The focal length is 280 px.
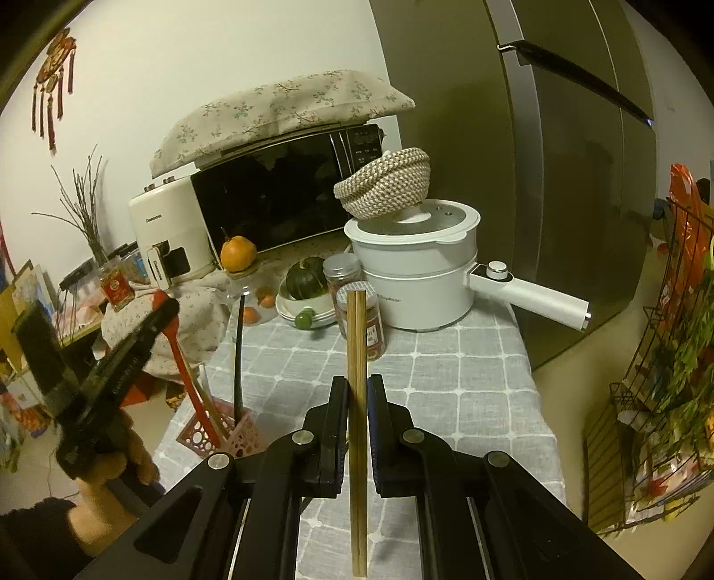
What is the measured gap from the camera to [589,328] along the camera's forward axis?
744mm

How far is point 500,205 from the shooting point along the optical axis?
0.498 m

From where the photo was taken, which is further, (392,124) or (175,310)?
(392,124)

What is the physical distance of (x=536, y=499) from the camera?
4.6cm

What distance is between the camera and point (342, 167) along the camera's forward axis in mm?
558

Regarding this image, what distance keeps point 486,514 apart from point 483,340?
412 mm

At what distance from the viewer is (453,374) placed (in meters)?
0.387

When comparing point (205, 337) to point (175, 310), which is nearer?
point (175, 310)

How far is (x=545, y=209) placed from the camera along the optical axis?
394 millimetres

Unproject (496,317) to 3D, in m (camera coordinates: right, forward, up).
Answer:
(0.254, 0.463, -0.007)

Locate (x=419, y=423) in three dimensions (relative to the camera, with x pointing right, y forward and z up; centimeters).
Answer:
(7.9, 33.6, -14.4)

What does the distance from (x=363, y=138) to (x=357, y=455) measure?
63.0 centimetres

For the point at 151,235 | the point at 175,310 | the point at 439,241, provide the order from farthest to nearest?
the point at 151,235
the point at 439,241
the point at 175,310

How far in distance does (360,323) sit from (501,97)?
0.539 meters

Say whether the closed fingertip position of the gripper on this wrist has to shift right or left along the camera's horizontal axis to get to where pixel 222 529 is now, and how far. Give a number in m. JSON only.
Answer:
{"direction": "left", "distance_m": 0.034}

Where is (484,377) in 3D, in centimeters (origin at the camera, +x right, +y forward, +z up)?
(18.4, 36.7, -9.4)

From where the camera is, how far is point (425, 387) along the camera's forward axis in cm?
38.0

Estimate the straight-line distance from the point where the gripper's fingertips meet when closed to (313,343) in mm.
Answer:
387

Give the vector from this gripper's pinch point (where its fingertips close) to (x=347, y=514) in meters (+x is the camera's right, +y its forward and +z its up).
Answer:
(-0.014, 0.118, -0.188)

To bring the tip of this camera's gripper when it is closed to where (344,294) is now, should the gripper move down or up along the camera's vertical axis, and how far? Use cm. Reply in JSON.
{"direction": "up", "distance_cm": 6.4}

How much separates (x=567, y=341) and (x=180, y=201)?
1.217 meters

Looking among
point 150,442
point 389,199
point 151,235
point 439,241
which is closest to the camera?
point 439,241

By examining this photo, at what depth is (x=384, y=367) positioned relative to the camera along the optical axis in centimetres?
42.8

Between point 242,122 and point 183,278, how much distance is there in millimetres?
440

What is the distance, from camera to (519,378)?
34.7 cm

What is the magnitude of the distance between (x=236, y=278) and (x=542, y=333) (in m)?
0.767

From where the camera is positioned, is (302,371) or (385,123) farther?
(385,123)
